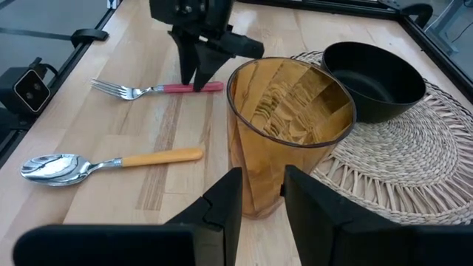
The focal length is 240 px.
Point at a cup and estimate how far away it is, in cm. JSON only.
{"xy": [293, 113], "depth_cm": 22.0}
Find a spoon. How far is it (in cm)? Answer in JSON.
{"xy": [56, 170], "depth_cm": 25.1}
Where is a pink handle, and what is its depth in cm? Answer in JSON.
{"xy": [212, 86], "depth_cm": 38.9}
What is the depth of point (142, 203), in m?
0.26
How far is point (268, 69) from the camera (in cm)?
19.3
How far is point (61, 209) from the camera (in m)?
0.25
